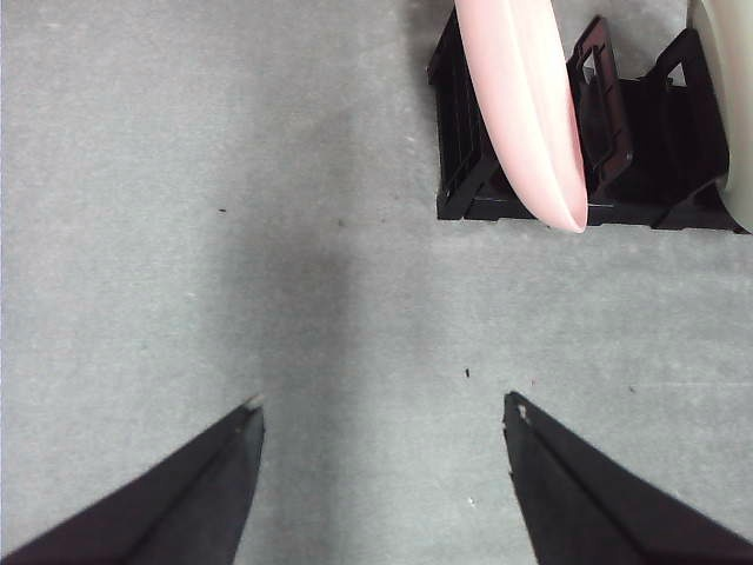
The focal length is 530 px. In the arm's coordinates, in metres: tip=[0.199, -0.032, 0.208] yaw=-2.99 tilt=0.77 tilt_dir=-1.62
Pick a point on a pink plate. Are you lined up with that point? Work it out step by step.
Pink plate: at (511, 35)
Where the gripper would land if lowered vertically: (324, 465)
Gap right in the image: about 0.060 m
Gap up in the image: about 0.162 m
Image right, in the arm's axes = (cos(yaw), sin(yaw)) = (cos(-2.99), sin(-2.99)) = (-0.989, -0.151)
Image up, in the arm's axes = (-sin(yaw), cos(yaw)) = (0.151, -0.989)
Move = gap right * image right + gap up * image up = 0.060 * (-0.989, -0.151) + 0.162 * (0.151, -0.989) = (-0.035, -0.169) m
Goal = tip + move = (0.199, -0.032) + (-0.035, -0.169) = (0.164, -0.201) m
Distance to move = sqrt((-0.035)^2 + (-0.169)^2) = 0.173 m
Lined up (within 0.02 m)? 0.173 >= 0.02, so no
